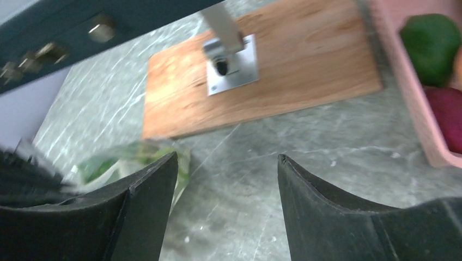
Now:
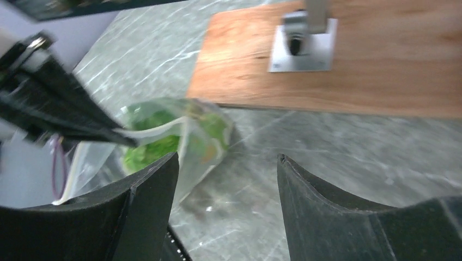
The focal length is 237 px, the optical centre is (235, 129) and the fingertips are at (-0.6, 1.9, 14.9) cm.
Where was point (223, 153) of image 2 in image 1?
[185, 181]
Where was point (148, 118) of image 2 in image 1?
[97, 170]
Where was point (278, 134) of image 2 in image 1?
[231, 149]
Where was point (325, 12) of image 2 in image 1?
[238, 32]
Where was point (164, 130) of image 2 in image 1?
[109, 178]
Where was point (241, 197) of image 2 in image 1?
[213, 219]
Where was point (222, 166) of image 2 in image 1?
[189, 194]
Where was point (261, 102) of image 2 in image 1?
[209, 124]
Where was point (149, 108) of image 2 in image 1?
[97, 161]
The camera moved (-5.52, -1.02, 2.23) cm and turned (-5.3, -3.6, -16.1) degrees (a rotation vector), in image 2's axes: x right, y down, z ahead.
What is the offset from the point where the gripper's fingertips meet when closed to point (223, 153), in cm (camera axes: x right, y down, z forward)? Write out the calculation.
In image 1: (185, 181)
Lens distortion: small
With the camera's turn undone = (185, 181) rotated by (5.3, 3.6, 16.1) degrees = (192, 145)
Shift in x = 192 − 223 = -31 px
Pixels from centre = 192 − 235 = -43 px
Depth = (focal length × move right − pixels from centre × move ahead) / shift = (237 × (-5.52) − (-43) × 2.23) / (-31) = (-1308.24 − (-95.89)) / (-31) = -1212.35 / (-31) = 39.1 cm
Right of the camera = (x − centre x) × depth / focal length = (223 − 235) × 39.1 / 237 = -2.0 cm
Down from the camera = (y − centre y) × depth / focal length = (153 − 129) × 39.1 / 237 = 4.0 cm
Offset = (right, down, depth) − fingertips = (-2.0, 4.0, 39.1) − (-0.6, 1.9, 14.9) = (-1.4, 2.1, 24.2) cm
Between the fingers? no
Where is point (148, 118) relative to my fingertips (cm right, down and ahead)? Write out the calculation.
In image 1: (97, 170)
Lens distortion: small
With the camera's turn undone = (97, 170) rotated by (5.3, 3.6, 16.1) degrees = (114, 111)
Shift in x = 114 − 148 = -34 px
Pixels from centre = 114 − 235 = -121 px
Depth = (focal length × move right − pixels from centre × move ahead) / shift = (237 × (-5.52) − (-121) × 2.23) / (-34) = (-1308.24 − (-269.83)) / (-34) = -1038.41 / (-34) = 30.5 cm
Right of the camera = (x − centre x) × depth / focal length = (148 − 235) × 30.5 / 237 = -11.2 cm
Down from the camera = (y − centre y) × depth / focal length = (118 − 129) × 30.5 / 237 = -1.4 cm
Offset = (right, down, depth) − fingertips = (-11.2, -1.4, 30.5) − (-0.6, 1.9, 14.9) = (-10.6, -3.3, 15.6) cm
Between the fingers? no
